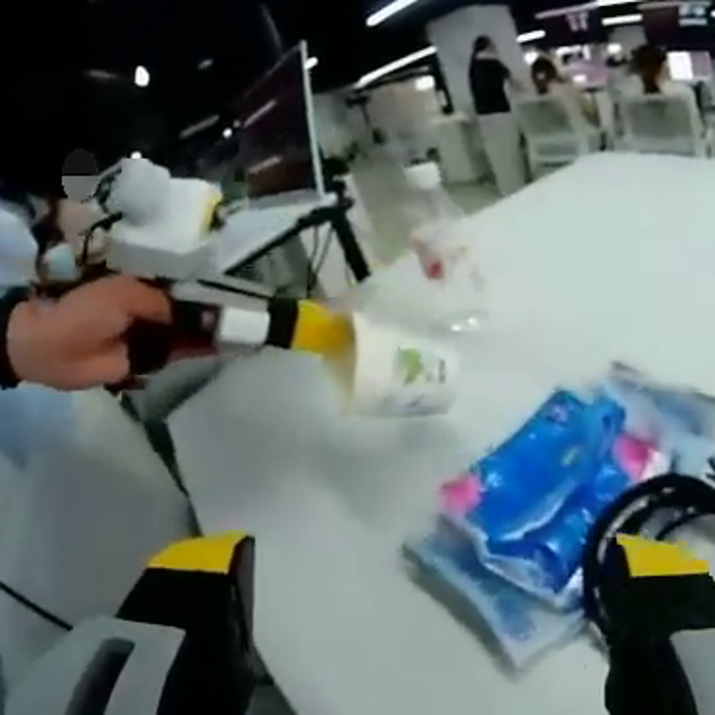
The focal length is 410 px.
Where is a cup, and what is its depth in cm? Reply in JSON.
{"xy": [393, 371], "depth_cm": 25.1}
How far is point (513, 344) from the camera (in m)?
0.394
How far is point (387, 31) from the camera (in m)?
3.870
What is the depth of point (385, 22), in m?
3.809
